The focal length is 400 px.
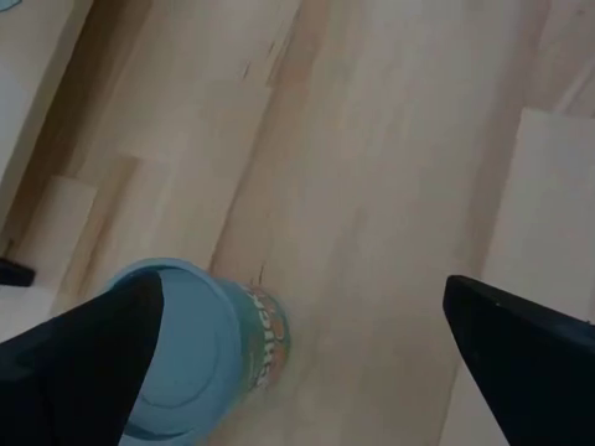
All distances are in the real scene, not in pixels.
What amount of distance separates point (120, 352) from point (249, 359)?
6.6 centimetres

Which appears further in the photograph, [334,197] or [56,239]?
[56,239]

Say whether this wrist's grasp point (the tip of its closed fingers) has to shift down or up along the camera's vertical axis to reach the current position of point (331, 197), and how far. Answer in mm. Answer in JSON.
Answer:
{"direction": "up", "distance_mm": 34}

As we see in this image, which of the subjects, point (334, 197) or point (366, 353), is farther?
point (334, 197)

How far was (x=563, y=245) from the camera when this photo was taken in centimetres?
19.8

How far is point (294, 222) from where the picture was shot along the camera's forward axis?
223 mm

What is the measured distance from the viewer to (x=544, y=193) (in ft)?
0.670

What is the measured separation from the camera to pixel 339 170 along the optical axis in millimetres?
225

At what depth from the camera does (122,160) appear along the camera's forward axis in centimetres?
25.1

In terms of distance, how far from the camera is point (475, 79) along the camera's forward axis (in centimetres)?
22.3

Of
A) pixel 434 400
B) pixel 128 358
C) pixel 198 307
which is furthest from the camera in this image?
pixel 434 400

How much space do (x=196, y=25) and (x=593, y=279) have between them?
26.9 centimetres

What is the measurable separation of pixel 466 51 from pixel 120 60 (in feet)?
0.721

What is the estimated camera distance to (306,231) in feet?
0.724

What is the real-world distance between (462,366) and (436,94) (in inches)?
5.59

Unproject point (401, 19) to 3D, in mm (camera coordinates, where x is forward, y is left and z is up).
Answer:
(239, -60, 120)

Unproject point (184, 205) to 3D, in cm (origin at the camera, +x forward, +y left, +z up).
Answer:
(23.7, 6.8, 1.1)

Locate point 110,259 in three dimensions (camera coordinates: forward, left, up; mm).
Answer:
(237, 113, -22)

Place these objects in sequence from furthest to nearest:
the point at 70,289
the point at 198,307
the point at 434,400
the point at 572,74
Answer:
the point at 70,289, the point at 572,74, the point at 434,400, the point at 198,307

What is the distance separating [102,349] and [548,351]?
82mm

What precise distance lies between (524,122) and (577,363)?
0.178 m

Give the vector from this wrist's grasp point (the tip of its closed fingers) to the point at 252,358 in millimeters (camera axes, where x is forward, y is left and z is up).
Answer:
(31, 20, -28)

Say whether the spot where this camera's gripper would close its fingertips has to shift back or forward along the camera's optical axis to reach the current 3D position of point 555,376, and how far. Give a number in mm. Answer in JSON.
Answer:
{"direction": "back", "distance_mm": 36}

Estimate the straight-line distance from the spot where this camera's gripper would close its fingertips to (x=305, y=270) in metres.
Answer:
0.106

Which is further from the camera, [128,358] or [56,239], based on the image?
[56,239]

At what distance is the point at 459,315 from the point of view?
4.02 inches

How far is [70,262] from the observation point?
0.242 meters
